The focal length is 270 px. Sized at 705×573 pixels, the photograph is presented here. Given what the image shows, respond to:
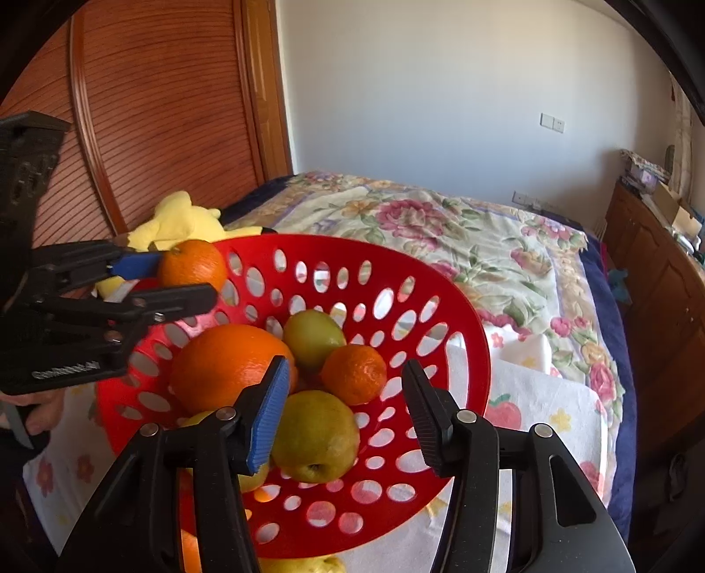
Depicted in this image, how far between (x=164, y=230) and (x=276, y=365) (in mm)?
642

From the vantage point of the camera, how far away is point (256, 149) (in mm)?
1050

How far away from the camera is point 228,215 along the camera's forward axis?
3.073 ft

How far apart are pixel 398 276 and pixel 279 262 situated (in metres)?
0.11

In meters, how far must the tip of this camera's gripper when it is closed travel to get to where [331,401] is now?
0.04

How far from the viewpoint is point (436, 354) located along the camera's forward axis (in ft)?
0.53

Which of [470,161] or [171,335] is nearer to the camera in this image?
[171,335]

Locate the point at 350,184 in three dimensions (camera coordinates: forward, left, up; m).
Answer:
(1.165, -0.027, 0.488)

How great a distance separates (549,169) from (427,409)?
6.461ft

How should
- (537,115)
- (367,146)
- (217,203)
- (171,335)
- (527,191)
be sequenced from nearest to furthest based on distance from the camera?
(171,335)
(217,203)
(537,115)
(527,191)
(367,146)

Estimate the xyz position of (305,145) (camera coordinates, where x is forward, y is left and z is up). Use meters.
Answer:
(1.985, 0.324, 1.199)

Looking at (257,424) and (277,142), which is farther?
(277,142)

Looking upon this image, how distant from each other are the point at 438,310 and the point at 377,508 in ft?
0.41

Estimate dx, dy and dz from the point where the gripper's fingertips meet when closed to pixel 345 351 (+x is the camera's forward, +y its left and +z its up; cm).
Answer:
(5.7, 0.1, -0.5)

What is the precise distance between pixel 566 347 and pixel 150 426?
0.76 metres

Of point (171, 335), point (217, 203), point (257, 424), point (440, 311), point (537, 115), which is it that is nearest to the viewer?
point (257, 424)

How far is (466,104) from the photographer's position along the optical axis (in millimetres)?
1279

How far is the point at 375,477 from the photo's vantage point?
0.404ft

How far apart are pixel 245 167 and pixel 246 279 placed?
102.2cm

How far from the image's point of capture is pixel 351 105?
160.7cm

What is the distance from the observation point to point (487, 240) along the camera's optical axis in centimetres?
84.6

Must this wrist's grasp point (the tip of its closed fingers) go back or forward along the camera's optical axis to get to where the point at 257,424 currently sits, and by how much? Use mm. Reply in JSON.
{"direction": "back", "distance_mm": 57}

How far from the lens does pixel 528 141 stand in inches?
48.70

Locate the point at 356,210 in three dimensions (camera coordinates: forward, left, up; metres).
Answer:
(1.014, -0.043, 0.311)

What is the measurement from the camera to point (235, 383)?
0.15 meters

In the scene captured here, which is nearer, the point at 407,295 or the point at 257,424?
the point at 257,424

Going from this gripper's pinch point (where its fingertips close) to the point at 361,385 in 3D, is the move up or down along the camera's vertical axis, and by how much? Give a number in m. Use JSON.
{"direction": "down", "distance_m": 0.026}
